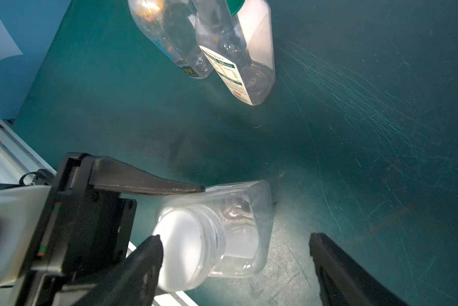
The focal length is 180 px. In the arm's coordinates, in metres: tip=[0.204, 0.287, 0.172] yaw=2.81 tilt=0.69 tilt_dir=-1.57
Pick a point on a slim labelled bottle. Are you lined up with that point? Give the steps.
Slim labelled bottle: at (164, 17)
Spot straight below the gripper: (263, 205)
Gap right in the picture: about -0.092 m
Gap up in the picture: about 0.195 m
Picture right, in the arm's axes = (cos(yaw), sin(yaw)) = (cos(2.81), sin(2.81)) = (-0.946, 0.326)
Picture up, in the arm's axes = (-sin(yaw), cos(yaw)) = (-0.326, -0.946)
Move = gap right * picture right + gap up * picture up = -0.092 * (-0.946, 0.326) + 0.195 * (-0.326, -0.946) = (0.023, -0.214) m
Target = tip + move = (0.204, 0.287) + (0.023, -0.214) = (0.227, 0.073) m
Length of the move = sqrt(0.023^2 + (-0.214)^2) = 0.215 m
Lined up (within 0.02 m)? 0.215 >= 0.02, so no
